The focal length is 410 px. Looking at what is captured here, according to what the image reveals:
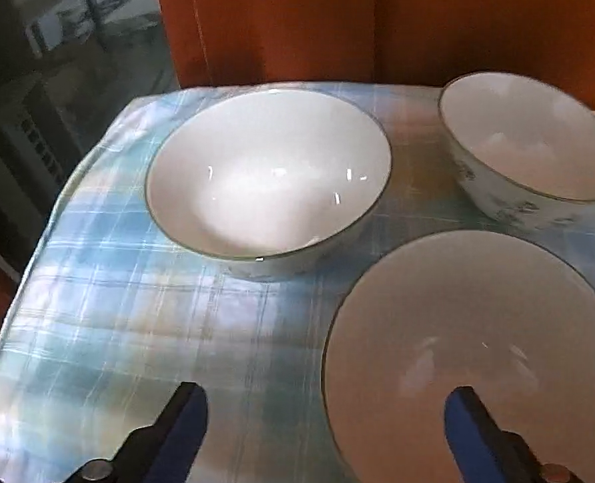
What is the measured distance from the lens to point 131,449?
7.6cm

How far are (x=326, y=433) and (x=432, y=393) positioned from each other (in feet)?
0.183

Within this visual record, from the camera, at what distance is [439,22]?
29.5 cm

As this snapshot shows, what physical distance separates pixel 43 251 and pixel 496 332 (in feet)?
1.008

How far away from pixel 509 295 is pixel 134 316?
0.205m

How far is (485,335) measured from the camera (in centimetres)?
16.7

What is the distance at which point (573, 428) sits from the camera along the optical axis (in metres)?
0.125

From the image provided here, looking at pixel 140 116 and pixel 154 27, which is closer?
pixel 140 116

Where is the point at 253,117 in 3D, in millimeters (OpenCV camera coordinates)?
(-27, -76, 242)

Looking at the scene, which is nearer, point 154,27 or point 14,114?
point 14,114

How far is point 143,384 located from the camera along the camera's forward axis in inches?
8.05

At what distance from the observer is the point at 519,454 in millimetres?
70

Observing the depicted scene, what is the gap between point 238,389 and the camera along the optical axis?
0.201 metres

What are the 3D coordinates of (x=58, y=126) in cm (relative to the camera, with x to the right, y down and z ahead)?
(-83.7, -41.8, 122.9)

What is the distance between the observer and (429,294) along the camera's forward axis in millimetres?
164

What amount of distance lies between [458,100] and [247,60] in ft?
0.692

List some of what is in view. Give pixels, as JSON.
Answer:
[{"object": "large bowl", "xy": [464, 376]}]

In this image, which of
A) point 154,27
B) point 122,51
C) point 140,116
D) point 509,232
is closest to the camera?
point 509,232
